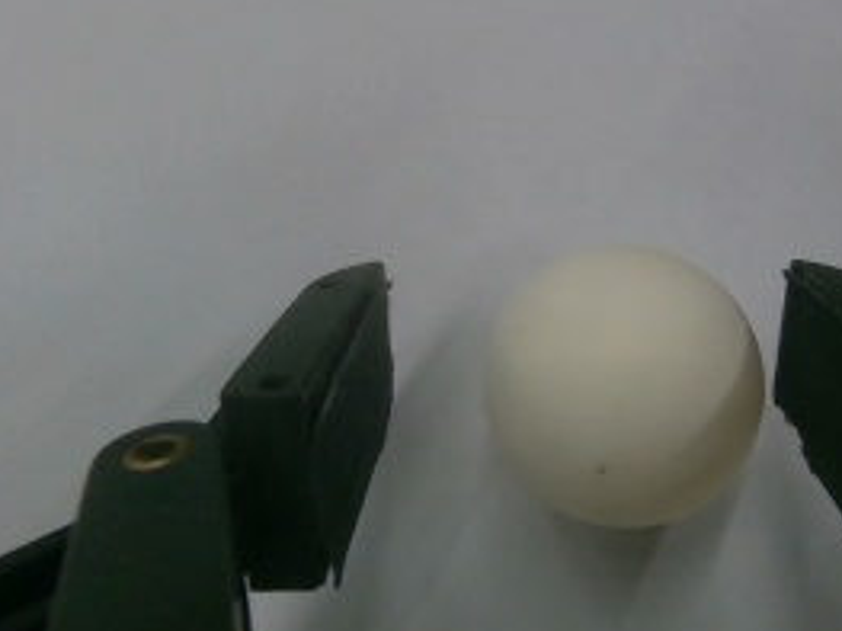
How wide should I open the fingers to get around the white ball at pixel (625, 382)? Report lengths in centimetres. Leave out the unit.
3.7
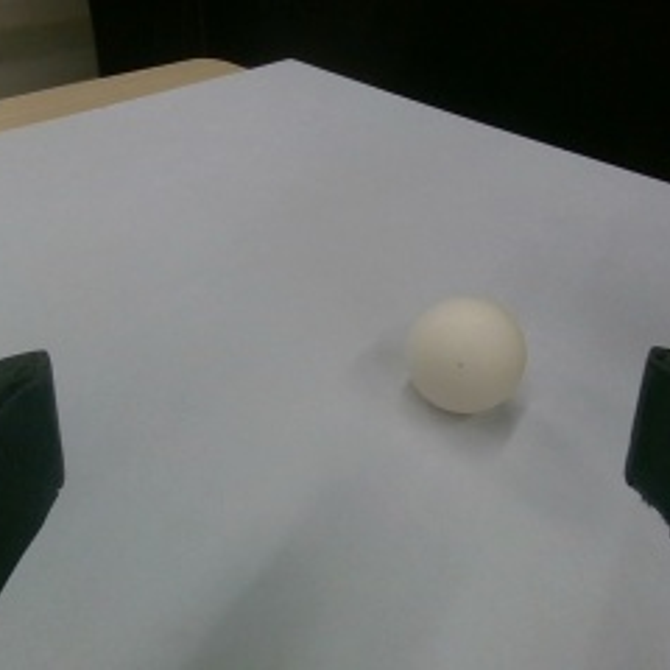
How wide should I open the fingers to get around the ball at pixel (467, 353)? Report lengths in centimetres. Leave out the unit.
3.9
